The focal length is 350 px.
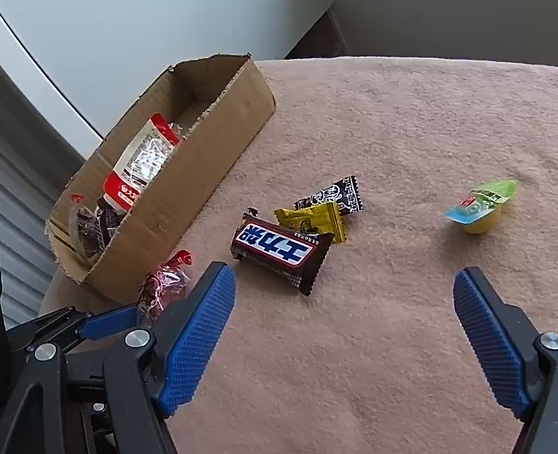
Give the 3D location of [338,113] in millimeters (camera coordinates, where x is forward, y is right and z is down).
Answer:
(290, 51, -99)

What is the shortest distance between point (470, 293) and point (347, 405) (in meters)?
0.11

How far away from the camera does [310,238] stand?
8.51 inches

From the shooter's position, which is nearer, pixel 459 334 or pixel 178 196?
pixel 459 334

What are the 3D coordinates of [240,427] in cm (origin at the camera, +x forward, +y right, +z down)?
(18.9, -2.9, 12.5)

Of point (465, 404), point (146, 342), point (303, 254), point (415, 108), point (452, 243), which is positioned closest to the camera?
point (146, 342)

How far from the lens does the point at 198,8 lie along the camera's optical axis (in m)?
0.48

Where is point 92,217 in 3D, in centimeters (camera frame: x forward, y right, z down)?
(31.0, -18.6, -0.3)

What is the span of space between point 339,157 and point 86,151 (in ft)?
1.17

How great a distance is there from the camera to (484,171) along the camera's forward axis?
197 mm

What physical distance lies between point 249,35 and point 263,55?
55 millimetres

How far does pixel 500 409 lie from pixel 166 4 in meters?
0.60

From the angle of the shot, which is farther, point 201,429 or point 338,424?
point 201,429

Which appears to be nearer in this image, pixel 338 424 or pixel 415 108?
pixel 338 424

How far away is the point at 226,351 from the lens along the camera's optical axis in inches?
8.74

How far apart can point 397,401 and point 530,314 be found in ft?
0.27

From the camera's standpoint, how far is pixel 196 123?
10.59 inches

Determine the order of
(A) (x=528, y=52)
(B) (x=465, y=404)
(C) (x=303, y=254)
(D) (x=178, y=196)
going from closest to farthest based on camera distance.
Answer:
1. (B) (x=465, y=404)
2. (C) (x=303, y=254)
3. (D) (x=178, y=196)
4. (A) (x=528, y=52)

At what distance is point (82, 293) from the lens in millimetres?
340

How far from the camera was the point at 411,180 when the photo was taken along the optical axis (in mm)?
222

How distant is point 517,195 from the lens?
0.18m

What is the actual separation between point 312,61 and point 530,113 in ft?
0.79

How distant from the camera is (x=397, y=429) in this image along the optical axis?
0.15m
